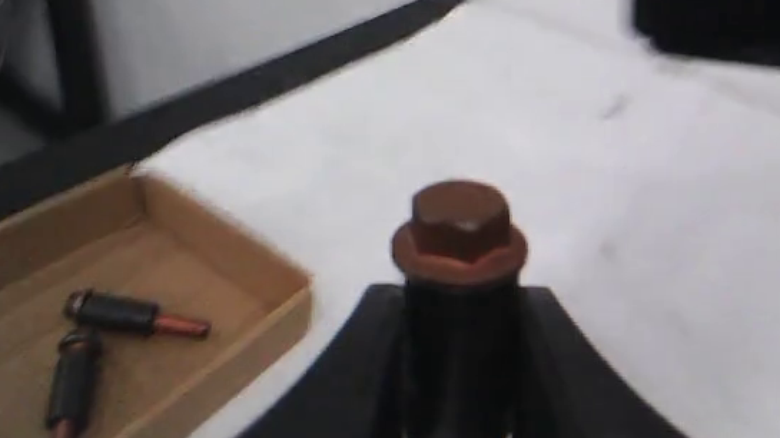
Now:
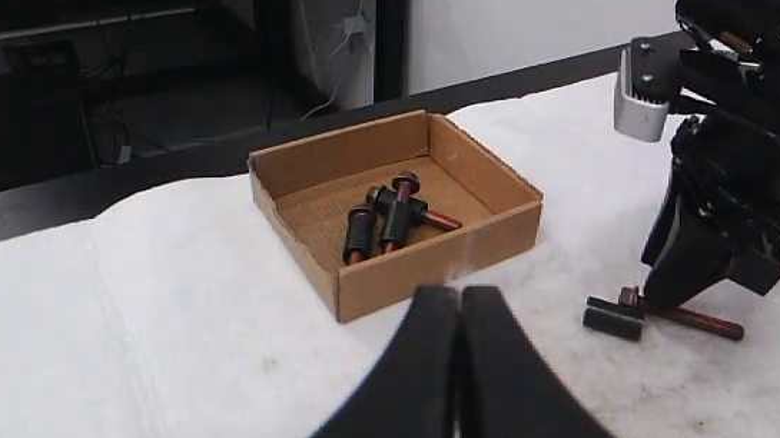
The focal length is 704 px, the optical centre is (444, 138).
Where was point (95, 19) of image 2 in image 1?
out of view
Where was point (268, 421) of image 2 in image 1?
out of view
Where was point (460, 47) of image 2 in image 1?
[159, 8]
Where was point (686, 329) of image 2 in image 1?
hidden
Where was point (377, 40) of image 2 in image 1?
[47, 3]
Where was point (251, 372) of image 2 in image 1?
out of view
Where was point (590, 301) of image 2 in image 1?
hidden
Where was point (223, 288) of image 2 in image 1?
out of view
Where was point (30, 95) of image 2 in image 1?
out of view
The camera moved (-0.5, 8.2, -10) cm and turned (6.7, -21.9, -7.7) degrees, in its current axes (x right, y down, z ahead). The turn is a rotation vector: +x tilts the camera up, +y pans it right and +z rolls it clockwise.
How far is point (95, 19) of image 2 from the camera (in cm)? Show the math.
Match in image 1: out of view, so can't triangulate
Depth ≈ 263.0 cm
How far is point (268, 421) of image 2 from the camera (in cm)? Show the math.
Match in image 1: out of view, so can't triangulate
Depth ≈ 36.3 cm
